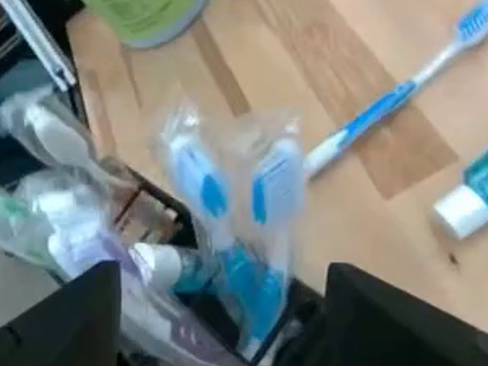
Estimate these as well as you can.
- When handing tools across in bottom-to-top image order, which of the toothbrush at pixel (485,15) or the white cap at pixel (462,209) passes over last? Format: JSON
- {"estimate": "the toothbrush"}
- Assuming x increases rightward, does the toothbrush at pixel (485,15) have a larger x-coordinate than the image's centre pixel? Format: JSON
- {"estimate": "yes"}
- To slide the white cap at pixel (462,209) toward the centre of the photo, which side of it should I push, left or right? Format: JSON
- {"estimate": "right"}
